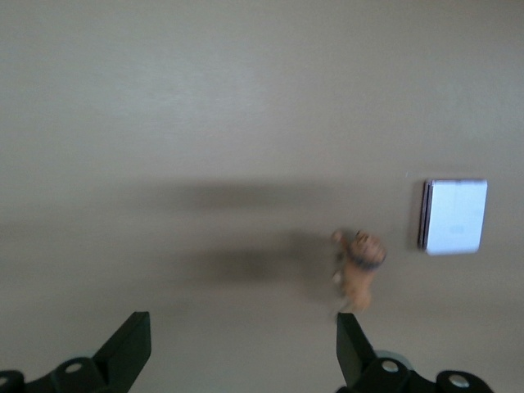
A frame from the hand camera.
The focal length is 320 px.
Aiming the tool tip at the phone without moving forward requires 24.0 cm to the right and 2.6 cm up.
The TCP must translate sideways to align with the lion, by 10.8 cm to the right.
